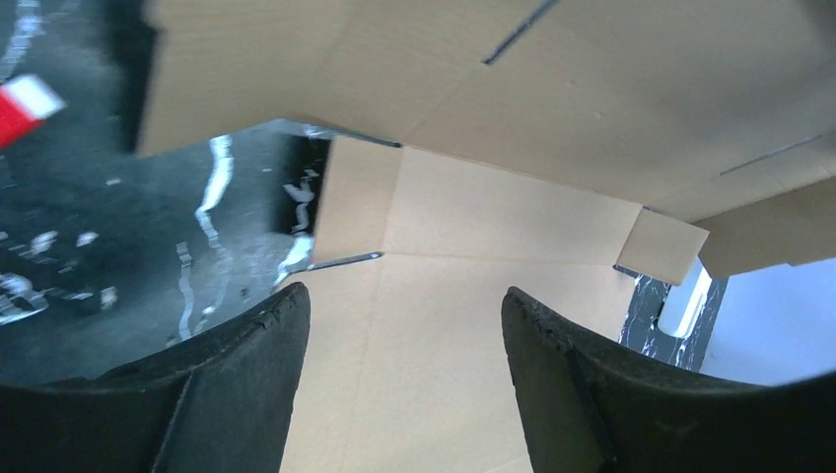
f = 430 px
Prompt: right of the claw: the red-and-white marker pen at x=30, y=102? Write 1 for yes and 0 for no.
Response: 0

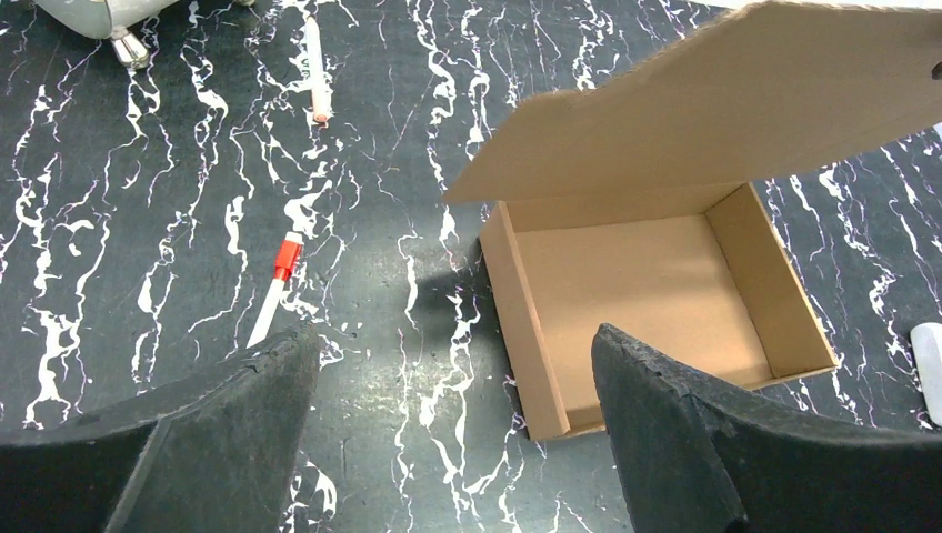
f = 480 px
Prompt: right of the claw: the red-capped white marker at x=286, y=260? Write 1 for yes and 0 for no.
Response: 0

